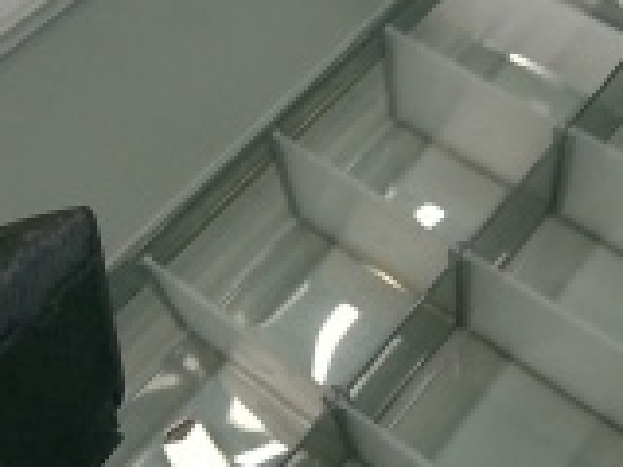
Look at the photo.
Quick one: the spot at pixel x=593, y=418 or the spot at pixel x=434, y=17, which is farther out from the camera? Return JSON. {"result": "spot at pixel x=434, y=17"}
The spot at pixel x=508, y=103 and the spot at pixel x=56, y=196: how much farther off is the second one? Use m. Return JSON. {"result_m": 0.048}
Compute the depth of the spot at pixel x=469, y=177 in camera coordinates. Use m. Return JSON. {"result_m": 0.270}
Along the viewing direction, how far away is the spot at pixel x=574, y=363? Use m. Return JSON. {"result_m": 0.208}
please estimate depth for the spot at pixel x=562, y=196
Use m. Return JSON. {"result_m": 0.247}
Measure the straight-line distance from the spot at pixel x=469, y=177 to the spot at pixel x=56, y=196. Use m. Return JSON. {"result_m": 0.129}
